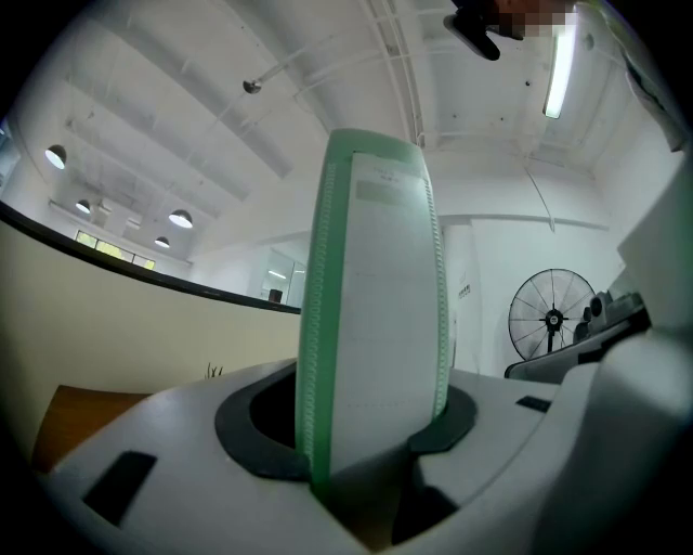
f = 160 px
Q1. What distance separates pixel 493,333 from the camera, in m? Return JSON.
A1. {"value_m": 1.107}

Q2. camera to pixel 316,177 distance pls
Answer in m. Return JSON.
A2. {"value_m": 2.544}

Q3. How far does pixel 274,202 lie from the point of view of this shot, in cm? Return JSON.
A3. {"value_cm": 285.1}

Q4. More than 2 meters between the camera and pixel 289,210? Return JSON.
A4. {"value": true}

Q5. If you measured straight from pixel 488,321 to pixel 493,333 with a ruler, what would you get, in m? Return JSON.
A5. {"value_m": 0.114}

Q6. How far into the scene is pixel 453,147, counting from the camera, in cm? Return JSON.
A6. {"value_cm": 163.8}

